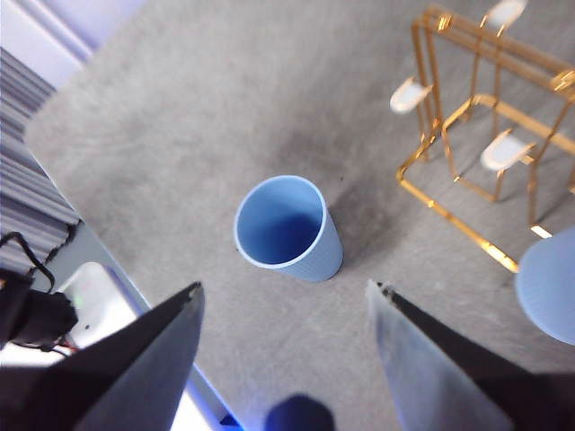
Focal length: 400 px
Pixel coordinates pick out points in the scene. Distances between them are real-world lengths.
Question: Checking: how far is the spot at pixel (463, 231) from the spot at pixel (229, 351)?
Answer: The spot at pixel (463, 231) and the spot at pixel (229, 351) are 262 mm apart.

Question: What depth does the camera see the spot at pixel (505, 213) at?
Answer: The spot at pixel (505, 213) sits 379 mm from the camera.

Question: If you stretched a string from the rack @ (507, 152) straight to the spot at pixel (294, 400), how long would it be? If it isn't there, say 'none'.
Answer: The straight-line distance between the rack @ (507, 152) and the spot at pixel (294, 400) is 281 mm.

